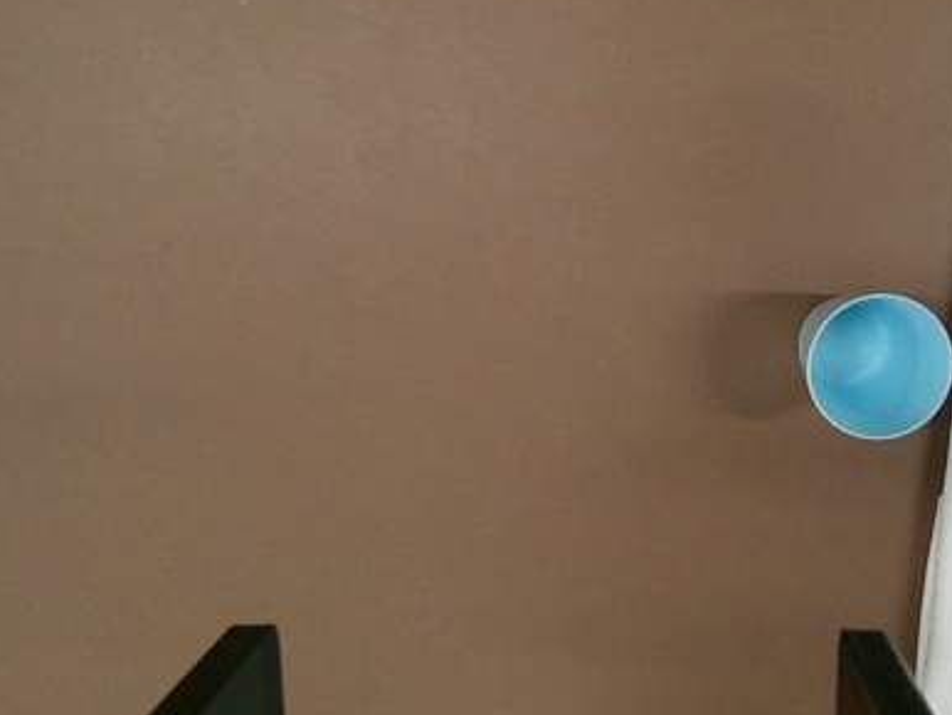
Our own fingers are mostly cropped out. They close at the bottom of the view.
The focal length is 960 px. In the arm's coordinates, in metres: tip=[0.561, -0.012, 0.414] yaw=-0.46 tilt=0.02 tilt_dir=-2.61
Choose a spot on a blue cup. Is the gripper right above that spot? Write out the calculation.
Blue cup: at (876, 356)
Where the gripper would land: (612, 359)
Gap right in the picture: about 0.157 m
Gap up in the picture: about 0.002 m
Picture right, in the arm's axes = (cos(yaw), sin(yaw)) = (cos(-0.46), sin(-0.46)) = (0.896, -0.444)
Picture up, in the arm's axes = (-sin(yaw), cos(yaw)) = (0.444, 0.896)
Move = gap right * picture right + gap up * picture up = 0.157 * (0.896, -0.444) + 0.002 * (0.444, 0.896) = (0.142, -0.068) m
Goal = tip + move = (0.561, -0.012) + (0.142, -0.068) = (0.703, -0.080) m
Length of the move = sqrt(0.142^2 + (-0.068)^2) = 0.157 m
Lined up (within 0.02 m)? 0.157 >= 0.02, so no
